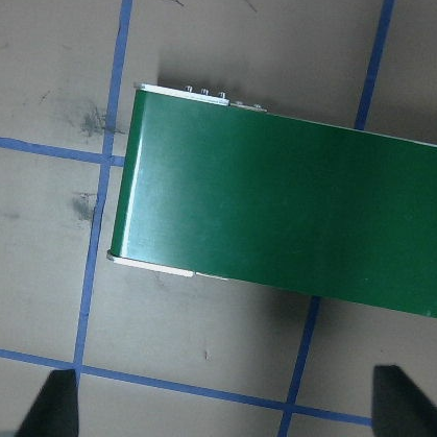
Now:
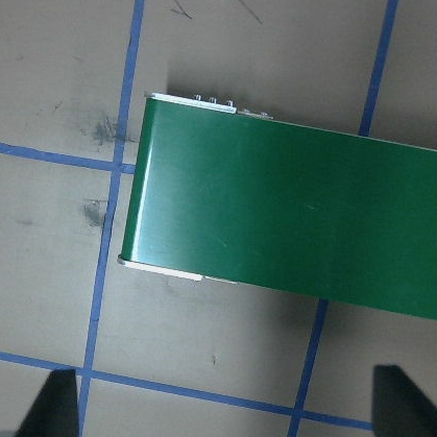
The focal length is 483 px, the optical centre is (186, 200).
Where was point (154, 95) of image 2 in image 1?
[144, 86]
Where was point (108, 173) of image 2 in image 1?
[98, 166]
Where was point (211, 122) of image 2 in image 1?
[202, 115]
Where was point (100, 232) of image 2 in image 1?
[90, 225]
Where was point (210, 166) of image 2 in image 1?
[201, 160]
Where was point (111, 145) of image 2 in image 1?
[100, 137]
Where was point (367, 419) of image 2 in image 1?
[360, 414]
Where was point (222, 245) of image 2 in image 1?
[214, 241]
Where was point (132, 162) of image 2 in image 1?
[122, 154]
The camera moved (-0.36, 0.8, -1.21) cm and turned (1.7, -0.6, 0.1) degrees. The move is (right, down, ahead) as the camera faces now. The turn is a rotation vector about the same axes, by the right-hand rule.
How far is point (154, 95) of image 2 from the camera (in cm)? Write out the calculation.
Match in image 1: (144, 86)
Lens distortion: small
Without the rotation = (144, 86) rotated by (-1.7, 0.6, -0.1) degrees = (149, 101)
Shift in y = 101 - 95 = 6 px, too small to triangulate
Estimated depth ≈ 42.1 cm
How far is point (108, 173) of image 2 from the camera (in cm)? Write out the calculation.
Match in image 1: (98, 166)
Lens distortion: small
Without the rotation = (98, 166) rotated by (-1.7, 0.6, -0.1) degrees = (103, 181)
Shift in y = 181 - 173 = 8 px, too small to triangulate
Estimated depth ≈ 50.5 cm
